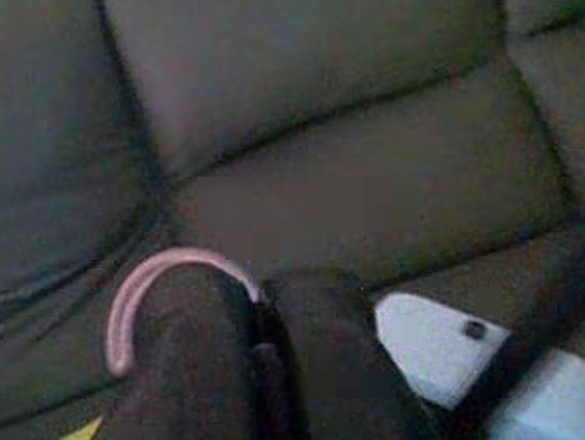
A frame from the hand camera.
Point [348, 286] appears at a camera distance of 94 mm.
The distance from the camera to point [272, 33] is 938 mm.
The z-distance from the camera to point [495, 224] is 946 mm.
The Euclidean distance from point [348, 286] to point [272, 33] measures 882 mm.
From the lens, point [315, 59] is about 951 mm away.
Measured from the camera, point [241, 148] is 984 mm away.
